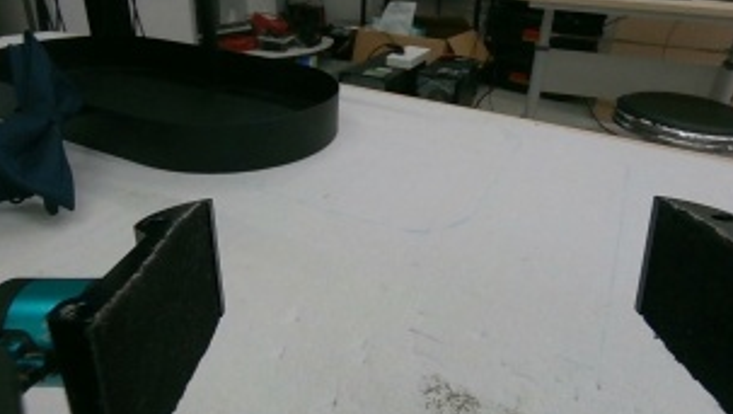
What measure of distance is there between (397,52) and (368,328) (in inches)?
69.00

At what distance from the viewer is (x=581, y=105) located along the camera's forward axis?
252.3 centimetres

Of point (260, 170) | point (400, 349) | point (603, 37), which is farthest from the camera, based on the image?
point (603, 37)

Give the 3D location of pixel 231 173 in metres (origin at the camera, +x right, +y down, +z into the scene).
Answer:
(-0.079, -0.020, 0.308)

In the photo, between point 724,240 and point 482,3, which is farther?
point 482,3

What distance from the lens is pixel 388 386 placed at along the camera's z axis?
170 mm

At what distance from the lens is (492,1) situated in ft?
8.876

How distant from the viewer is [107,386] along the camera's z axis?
0.201ft

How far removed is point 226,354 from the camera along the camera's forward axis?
18.0 cm

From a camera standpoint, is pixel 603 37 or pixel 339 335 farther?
pixel 603 37

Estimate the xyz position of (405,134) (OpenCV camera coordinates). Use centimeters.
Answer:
(2.8, -5.2, 37.5)

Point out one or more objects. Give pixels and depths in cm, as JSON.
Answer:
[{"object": "tray", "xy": [177, 100], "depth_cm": 42.1}]

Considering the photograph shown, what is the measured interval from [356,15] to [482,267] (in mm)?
3439

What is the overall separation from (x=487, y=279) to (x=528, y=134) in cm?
19.4

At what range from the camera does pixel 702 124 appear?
1.134 meters

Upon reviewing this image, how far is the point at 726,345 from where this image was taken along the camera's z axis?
0.077 metres

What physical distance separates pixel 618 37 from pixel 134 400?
236.5 centimetres

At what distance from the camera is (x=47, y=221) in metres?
0.253
